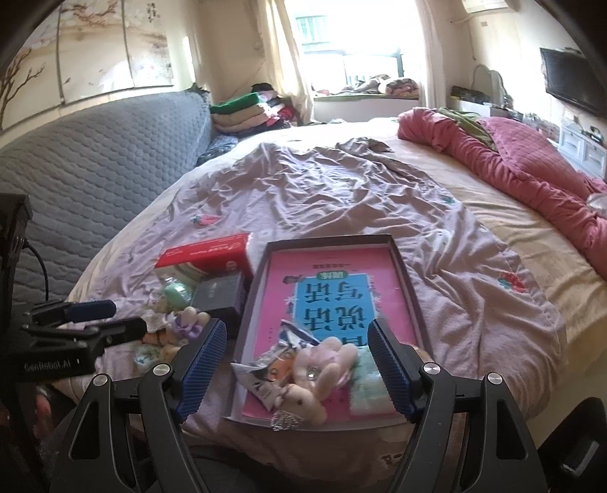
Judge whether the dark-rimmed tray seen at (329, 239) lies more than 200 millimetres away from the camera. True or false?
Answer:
true
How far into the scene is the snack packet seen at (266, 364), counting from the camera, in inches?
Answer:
9.4 inches
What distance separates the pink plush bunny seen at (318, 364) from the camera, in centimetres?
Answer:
22.1 centimetres
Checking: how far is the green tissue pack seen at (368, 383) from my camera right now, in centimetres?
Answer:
20.5 centimetres
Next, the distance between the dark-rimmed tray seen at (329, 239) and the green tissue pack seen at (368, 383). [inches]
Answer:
10.1 inches
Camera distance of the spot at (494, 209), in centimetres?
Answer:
45.8 centimetres
